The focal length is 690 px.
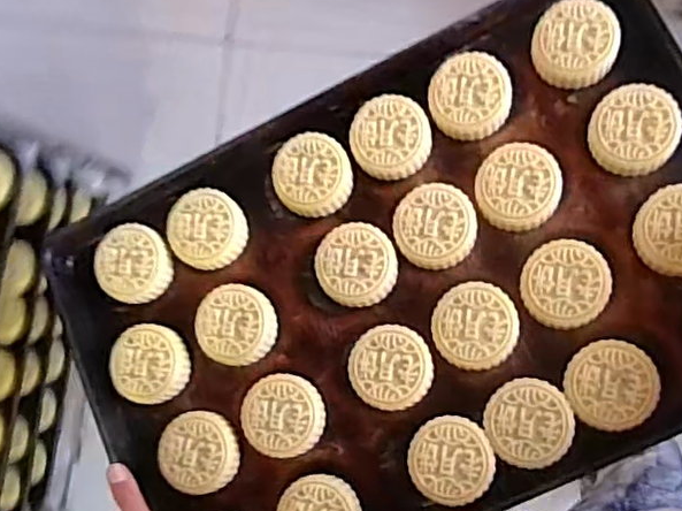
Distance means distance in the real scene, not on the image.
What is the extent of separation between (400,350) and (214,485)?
0.205 m

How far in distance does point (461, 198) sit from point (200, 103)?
0.997 metres

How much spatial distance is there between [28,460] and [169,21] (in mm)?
920

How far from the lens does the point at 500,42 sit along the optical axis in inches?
25.84

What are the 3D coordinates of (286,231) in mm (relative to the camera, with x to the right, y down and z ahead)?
(-50, -20, 662)

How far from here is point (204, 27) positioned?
149.2 cm

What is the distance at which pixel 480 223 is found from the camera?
0.623m

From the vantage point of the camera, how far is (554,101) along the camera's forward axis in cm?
63.2

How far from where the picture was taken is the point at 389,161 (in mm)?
633

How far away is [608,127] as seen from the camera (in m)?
0.590

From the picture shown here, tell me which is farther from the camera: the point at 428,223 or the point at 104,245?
the point at 104,245

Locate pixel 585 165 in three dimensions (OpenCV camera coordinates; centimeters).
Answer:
(21.7, -7.8, 61.1)

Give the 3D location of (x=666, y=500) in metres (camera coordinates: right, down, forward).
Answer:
(0.347, 0.260, 0.695)

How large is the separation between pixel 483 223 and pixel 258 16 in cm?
98.0

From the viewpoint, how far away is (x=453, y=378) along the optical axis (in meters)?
0.589

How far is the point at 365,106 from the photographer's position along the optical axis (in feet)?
2.115

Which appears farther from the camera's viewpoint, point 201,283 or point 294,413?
point 201,283

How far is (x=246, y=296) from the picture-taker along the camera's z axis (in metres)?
0.629

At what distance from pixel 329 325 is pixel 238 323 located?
82 millimetres

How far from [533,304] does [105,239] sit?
0.400 m

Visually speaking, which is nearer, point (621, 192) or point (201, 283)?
point (621, 192)
